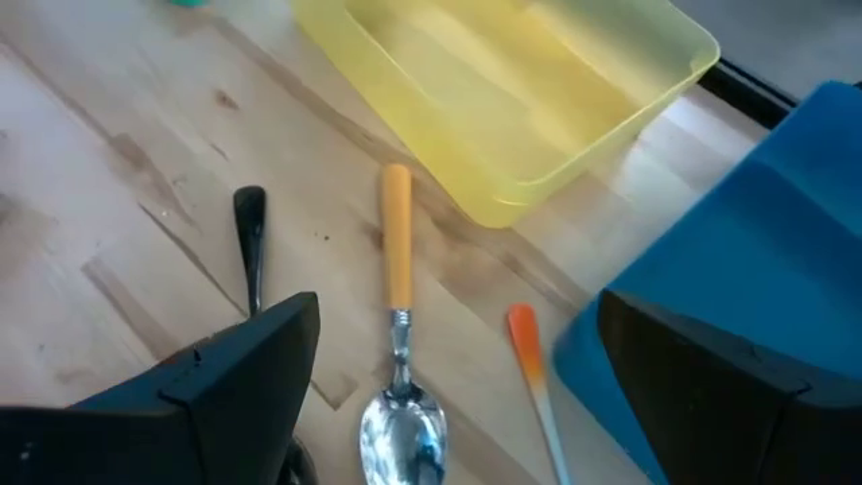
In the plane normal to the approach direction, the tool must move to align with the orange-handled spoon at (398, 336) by 1.1 in left and 2.9 in down.
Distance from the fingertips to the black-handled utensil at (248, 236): 7.2 in.
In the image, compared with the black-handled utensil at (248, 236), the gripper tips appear lower.
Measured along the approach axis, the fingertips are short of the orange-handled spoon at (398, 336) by 4.1 in.
